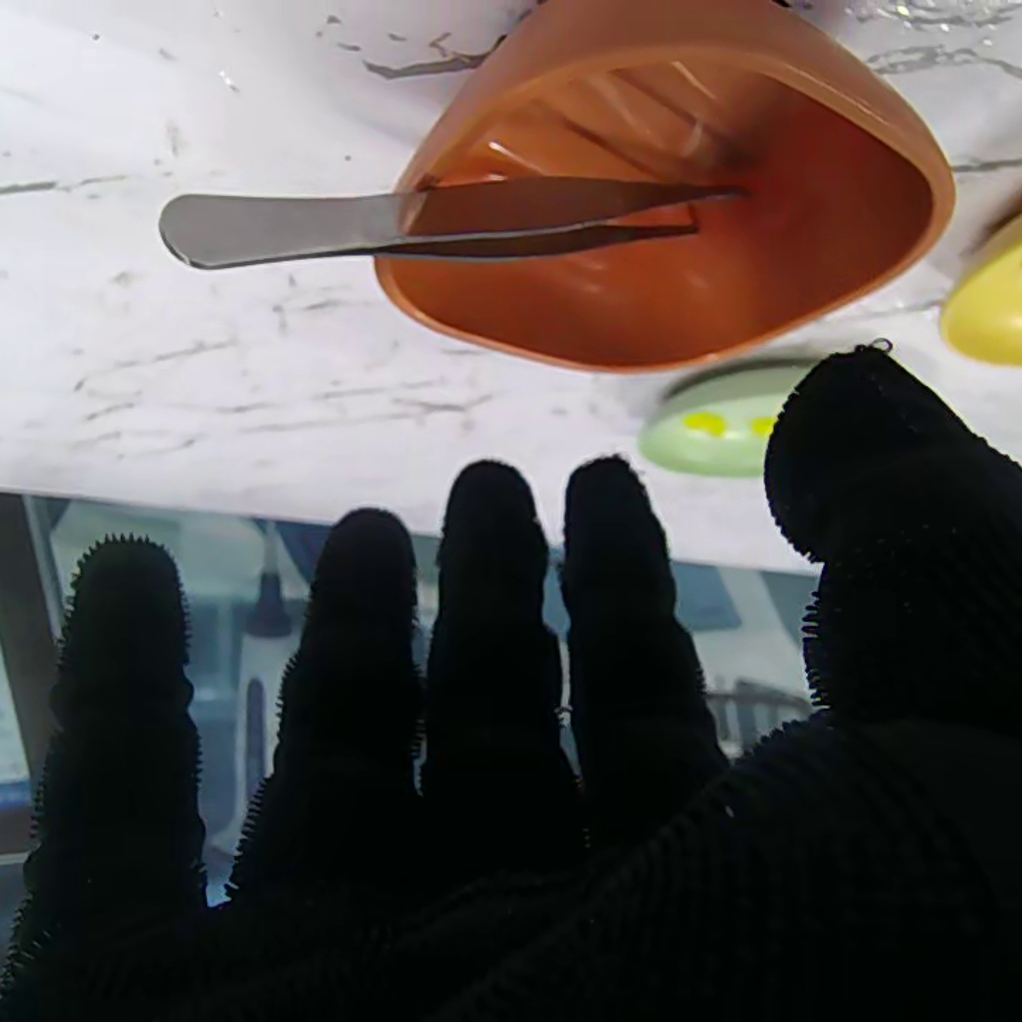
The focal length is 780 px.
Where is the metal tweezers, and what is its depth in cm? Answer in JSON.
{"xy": [520, 217], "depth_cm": 13.5}
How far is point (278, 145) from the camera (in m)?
0.174
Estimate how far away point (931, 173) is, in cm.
12.2
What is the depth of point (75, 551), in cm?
62.4
